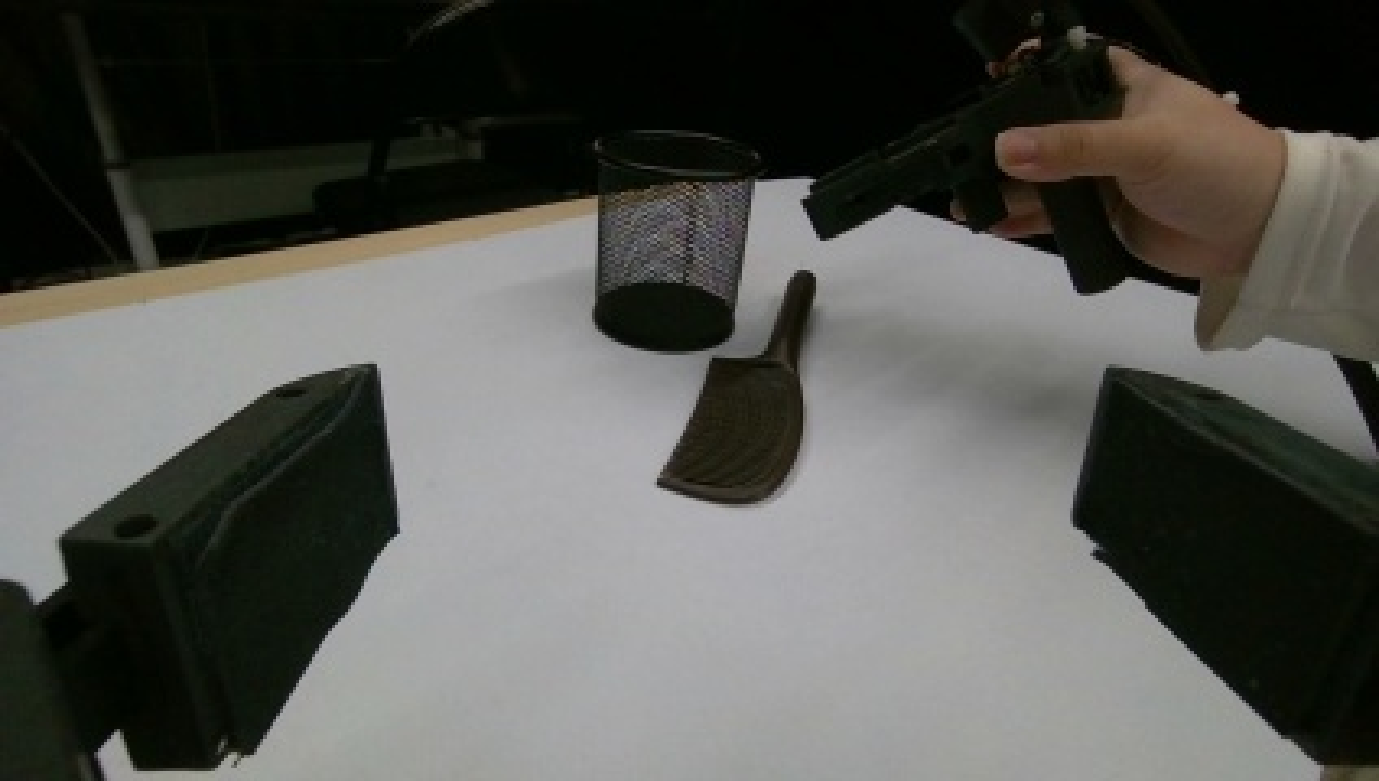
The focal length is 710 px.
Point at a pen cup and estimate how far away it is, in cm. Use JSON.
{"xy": [678, 174], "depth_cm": 33.2}
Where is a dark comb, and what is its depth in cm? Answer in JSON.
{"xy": [730, 463], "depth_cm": 29.7}
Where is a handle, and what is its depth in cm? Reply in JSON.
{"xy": [788, 333], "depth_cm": 38.8}
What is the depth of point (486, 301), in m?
0.42
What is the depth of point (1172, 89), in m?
0.29
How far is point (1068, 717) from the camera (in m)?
0.21
